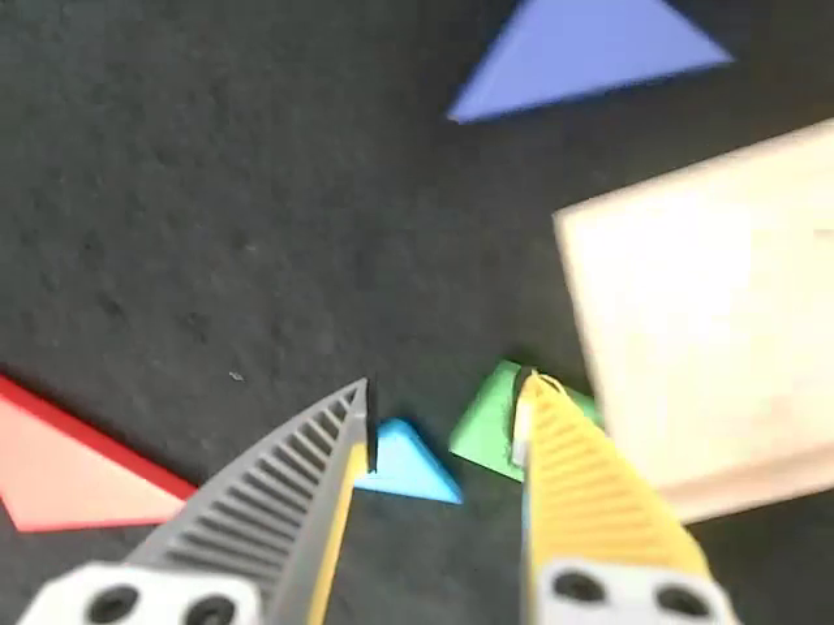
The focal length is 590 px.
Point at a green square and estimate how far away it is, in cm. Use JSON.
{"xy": [490, 410], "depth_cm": 18.3}
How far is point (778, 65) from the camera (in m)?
0.143
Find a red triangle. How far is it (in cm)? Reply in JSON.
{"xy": [64, 469], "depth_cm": 19.3}
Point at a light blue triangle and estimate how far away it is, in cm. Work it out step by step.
Location: (404, 464)
Endpoints: (408, 497), (419, 426)
Apparent size = √((419 - 408)² + (497 - 426)²) = 72 px
True size ≈ 2.4 cm
Distance = focal length × true size / apparent size = 590 × 2.4 / 72 = 19.7 cm
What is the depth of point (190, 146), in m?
0.150
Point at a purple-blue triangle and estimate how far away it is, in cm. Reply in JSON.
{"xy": [588, 52], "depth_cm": 13.3}
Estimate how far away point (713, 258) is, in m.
0.162
